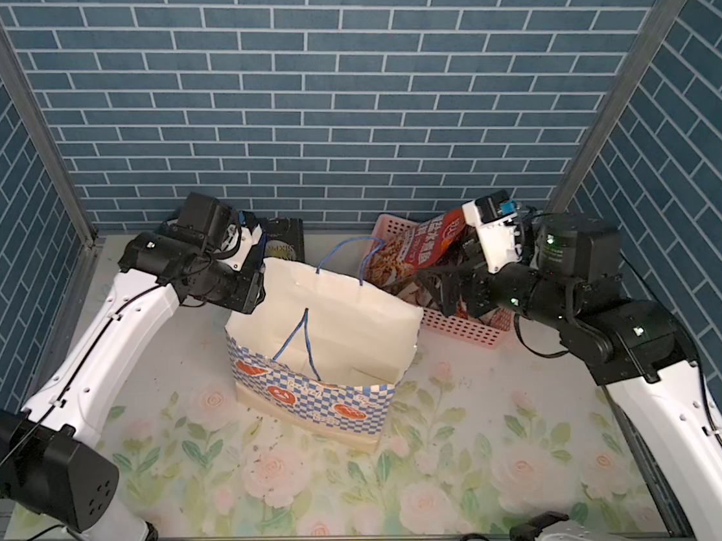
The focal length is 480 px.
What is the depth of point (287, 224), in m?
1.238
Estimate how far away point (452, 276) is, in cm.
57.0
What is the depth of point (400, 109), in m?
1.007
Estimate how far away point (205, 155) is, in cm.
110.2
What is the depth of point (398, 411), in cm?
93.3
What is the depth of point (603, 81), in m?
0.963
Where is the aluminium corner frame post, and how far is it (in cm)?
(17, 68), 92.0 cm
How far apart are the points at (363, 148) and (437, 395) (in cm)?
55.9
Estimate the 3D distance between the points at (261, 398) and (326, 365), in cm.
17.2
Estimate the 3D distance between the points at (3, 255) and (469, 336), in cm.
95.1
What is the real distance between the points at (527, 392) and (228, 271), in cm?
66.8
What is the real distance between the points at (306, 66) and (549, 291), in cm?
65.4
